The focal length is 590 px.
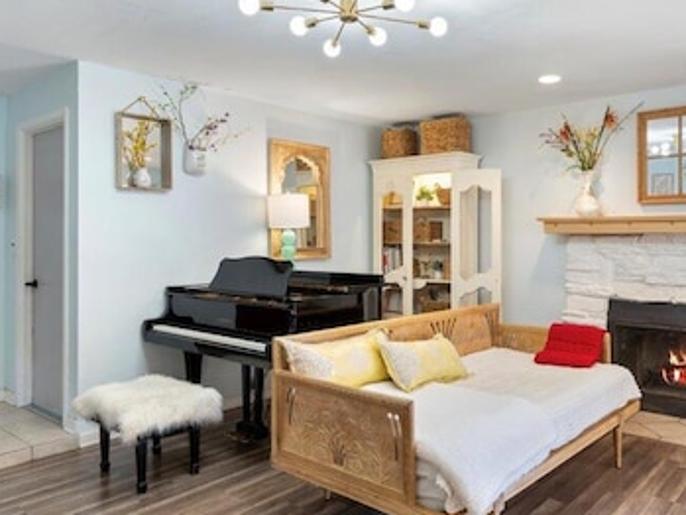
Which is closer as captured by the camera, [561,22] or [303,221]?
[561,22]

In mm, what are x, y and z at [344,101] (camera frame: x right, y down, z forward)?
(31, -1263, 4737)

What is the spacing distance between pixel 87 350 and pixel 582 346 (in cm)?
305

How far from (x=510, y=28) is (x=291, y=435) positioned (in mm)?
2284

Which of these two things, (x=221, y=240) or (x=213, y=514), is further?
(x=221, y=240)

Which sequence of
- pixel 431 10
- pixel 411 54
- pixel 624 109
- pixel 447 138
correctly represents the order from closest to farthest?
pixel 431 10
pixel 411 54
pixel 624 109
pixel 447 138

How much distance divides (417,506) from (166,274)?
264 cm

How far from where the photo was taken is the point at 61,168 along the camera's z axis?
4.19 metres

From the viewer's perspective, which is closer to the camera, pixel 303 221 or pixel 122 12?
pixel 122 12

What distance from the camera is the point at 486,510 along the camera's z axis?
2236 millimetres

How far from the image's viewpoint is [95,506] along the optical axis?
3.13m

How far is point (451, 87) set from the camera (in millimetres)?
4191

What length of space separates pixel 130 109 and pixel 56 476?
7.39 ft

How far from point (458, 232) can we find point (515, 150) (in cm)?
87

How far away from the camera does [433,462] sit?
2233 millimetres

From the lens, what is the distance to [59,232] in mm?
4170

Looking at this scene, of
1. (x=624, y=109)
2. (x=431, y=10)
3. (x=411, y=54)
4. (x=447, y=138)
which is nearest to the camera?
(x=431, y=10)

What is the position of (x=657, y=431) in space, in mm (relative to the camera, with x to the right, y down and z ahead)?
(2130, 1174, 3842)

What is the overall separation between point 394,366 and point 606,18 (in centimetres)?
204

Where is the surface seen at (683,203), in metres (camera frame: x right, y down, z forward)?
(2.48, -0.39, 4.04)

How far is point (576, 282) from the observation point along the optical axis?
453 cm

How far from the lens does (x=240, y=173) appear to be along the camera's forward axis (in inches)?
184

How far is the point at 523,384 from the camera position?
3.09 m
